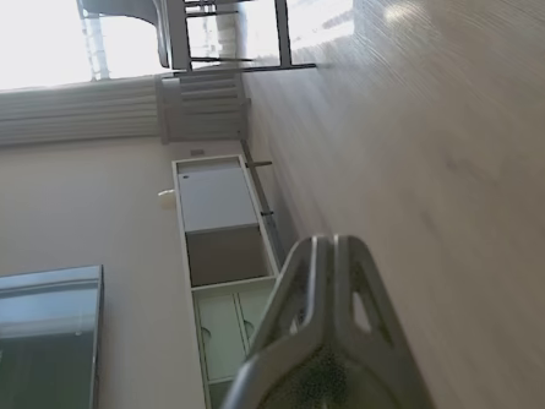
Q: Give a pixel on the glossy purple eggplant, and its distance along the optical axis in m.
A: I can't see the glossy purple eggplant here.
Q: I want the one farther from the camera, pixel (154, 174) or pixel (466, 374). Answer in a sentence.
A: Pixel (154, 174) lies farther out.
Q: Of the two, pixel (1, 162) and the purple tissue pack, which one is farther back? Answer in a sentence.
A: I can't tell, because I don't see any purple tissue pack.
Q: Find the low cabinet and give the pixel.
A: (224, 230)
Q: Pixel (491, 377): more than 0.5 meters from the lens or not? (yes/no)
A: Yes.
